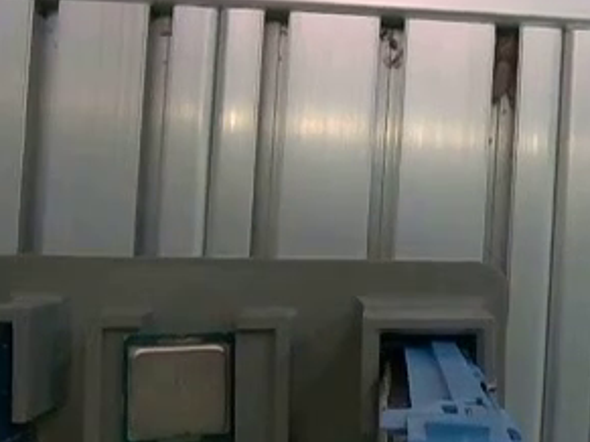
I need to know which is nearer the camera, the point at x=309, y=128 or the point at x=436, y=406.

the point at x=436, y=406

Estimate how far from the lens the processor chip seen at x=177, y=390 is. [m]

0.263 m

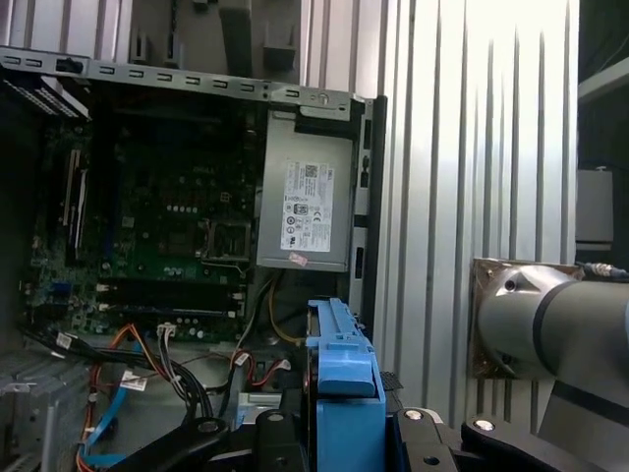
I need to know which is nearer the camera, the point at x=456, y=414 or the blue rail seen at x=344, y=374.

the blue rail seen at x=344, y=374

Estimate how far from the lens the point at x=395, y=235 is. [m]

0.517 m

